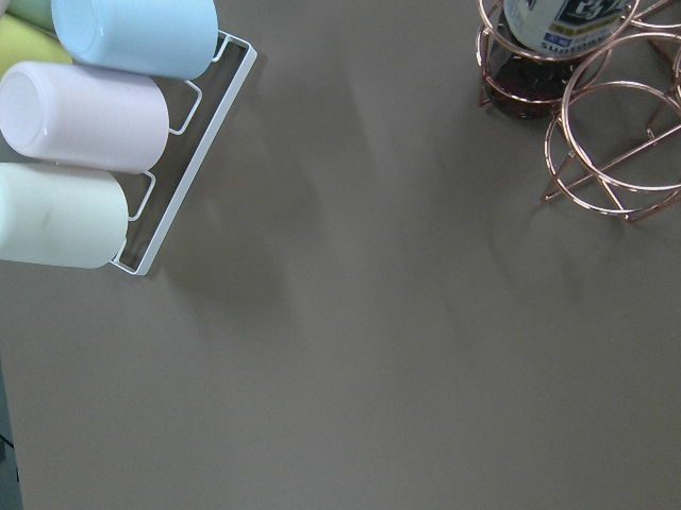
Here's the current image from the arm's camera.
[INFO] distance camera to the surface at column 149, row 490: 42.1 cm
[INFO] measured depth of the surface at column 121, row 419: 43.4 cm
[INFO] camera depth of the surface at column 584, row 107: 37.3 cm
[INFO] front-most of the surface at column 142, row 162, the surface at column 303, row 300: the surface at column 142, row 162
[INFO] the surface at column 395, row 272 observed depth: 39.3 cm
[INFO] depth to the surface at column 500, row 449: 36.1 cm
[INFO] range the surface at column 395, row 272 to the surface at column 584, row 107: 19.0 cm
